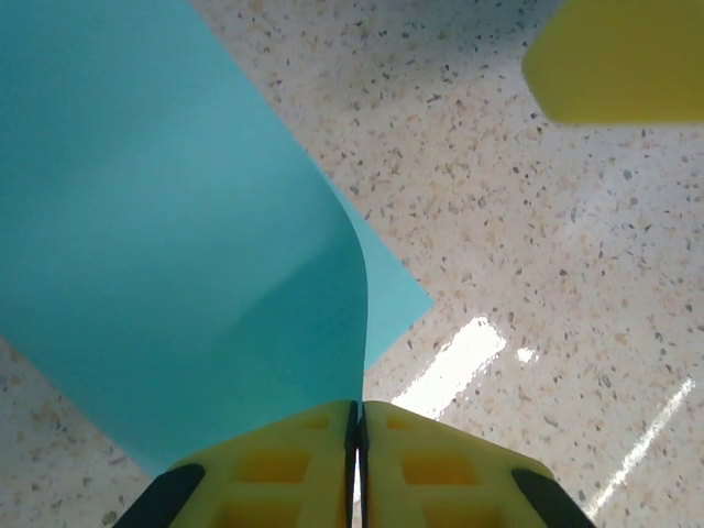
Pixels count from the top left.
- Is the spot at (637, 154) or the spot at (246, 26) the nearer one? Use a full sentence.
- Between the spot at (637, 154) and the spot at (246, 26), the one that comes first in depth is the spot at (246, 26).
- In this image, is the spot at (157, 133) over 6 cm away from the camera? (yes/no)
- yes
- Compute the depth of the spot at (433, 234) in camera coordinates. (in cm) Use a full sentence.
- The z-distance from the camera to the spot at (433, 234) is 14.2 cm.
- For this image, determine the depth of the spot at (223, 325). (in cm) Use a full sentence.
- Measured from the camera, the spot at (223, 325) is 12.6 cm away.
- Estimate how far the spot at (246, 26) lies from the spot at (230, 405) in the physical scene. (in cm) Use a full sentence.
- distance from the spot at (230, 405) to the spot at (246, 26) is roughly 11.4 cm
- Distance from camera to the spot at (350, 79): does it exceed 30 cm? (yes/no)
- no
